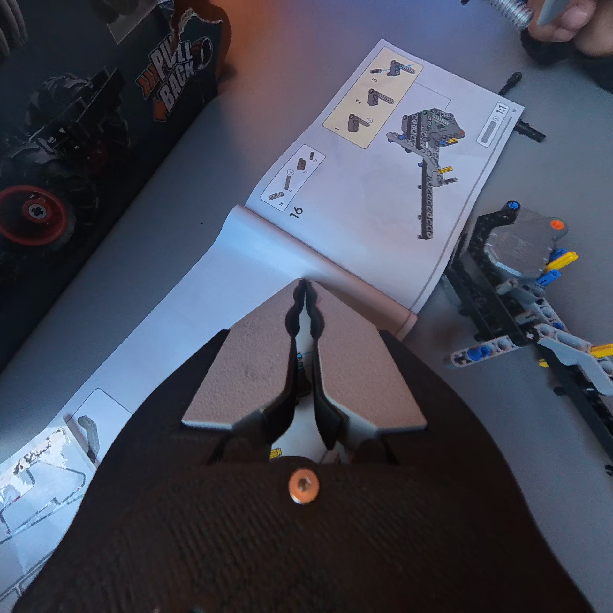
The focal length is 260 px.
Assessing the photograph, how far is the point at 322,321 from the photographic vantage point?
10.1 cm

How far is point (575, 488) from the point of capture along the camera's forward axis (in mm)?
140

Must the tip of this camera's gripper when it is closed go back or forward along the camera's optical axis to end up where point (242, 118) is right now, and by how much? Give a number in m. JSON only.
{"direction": "forward", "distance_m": 0.031}

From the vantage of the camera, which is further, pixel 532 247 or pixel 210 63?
pixel 210 63

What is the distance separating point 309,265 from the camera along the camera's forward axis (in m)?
0.154

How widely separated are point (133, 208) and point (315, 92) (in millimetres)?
156

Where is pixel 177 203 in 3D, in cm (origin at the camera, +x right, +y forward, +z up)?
(-8.1, 16.3, 6.5)

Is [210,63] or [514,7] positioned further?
[210,63]

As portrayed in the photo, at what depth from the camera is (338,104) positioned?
0.632 feet

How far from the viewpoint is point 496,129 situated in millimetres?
197

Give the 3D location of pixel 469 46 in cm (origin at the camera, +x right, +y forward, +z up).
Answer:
(13.9, 22.0, 22.2)

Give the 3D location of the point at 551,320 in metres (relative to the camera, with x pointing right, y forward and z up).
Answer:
(0.131, 0.137, -0.008)

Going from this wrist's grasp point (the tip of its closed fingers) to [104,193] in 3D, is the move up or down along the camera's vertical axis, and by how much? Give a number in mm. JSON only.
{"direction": "up", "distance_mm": 47}

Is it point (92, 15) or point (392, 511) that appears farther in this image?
point (92, 15)

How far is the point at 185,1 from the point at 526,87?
259 mm

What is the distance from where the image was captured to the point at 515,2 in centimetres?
12.2

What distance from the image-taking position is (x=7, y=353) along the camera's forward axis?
0.426 ft

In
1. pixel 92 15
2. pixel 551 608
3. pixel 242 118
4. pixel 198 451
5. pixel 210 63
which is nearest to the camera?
pixel 551 608

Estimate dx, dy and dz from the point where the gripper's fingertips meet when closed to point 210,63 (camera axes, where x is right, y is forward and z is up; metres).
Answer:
(-0.060, 0.008, 0.136)

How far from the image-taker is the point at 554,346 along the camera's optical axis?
0.128 m

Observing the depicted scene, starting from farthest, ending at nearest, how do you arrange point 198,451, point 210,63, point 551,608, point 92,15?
point 210,63 → point 92,15 → point 198,451 → point 551,608

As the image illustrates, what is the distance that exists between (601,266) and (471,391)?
0.439ft

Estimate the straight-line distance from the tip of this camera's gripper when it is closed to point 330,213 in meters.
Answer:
0.050

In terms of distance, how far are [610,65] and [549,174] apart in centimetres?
11.0

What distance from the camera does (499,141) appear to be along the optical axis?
19.4 cm

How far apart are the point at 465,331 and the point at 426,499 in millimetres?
134

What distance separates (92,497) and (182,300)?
0.351 ft
